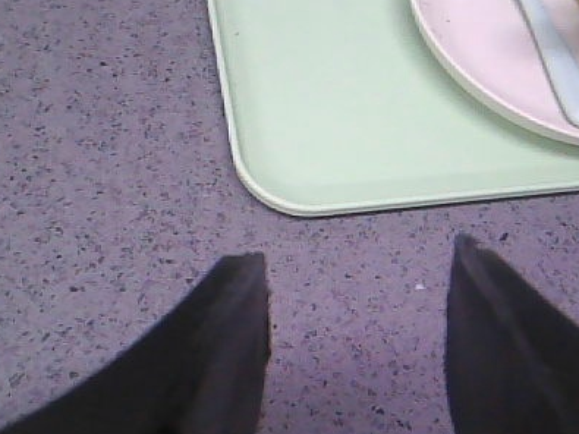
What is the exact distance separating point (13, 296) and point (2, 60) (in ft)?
0.40

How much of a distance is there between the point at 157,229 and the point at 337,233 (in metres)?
0.08

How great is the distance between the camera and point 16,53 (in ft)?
1.16

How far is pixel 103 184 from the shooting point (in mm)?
326

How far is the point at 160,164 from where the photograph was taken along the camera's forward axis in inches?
13.20

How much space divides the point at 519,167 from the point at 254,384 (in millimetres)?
285

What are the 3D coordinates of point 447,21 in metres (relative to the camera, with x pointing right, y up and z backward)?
(0.092, 0.114, -0.406)

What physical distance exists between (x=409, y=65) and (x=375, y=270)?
0.13 metres

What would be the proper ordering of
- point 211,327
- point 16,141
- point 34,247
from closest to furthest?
1. point 211,327
2. point 34,247
3. point 16,141

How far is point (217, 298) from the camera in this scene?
102mm

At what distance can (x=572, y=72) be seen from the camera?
38.7 centimetres

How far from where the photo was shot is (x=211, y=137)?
34.6 centimetres

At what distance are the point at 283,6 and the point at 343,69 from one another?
54 mm

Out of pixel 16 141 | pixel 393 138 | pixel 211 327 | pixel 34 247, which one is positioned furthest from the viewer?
pixel 393 138

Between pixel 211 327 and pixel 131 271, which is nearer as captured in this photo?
pixel 211 327

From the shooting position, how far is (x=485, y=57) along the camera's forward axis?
394 mm

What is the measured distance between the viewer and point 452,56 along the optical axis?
0.39 m

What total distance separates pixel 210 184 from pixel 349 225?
67 mm

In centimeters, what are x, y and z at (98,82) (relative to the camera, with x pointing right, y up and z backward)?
(-9.2, 6.5, -35.3)

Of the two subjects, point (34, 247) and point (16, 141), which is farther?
point (16, 141)

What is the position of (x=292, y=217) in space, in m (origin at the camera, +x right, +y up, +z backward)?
(0.001, 0.000, -0.331)

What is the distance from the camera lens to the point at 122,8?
1.244 ft

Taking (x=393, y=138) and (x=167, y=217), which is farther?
(x=393, y=138)
